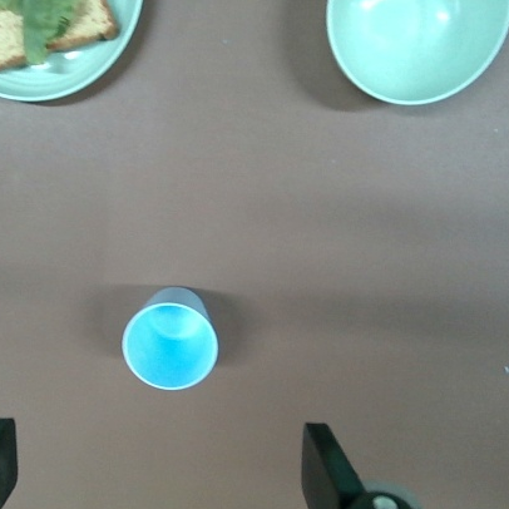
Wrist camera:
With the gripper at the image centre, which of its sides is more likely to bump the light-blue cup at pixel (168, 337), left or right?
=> Left.
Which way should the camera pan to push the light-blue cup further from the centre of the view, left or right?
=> Right.
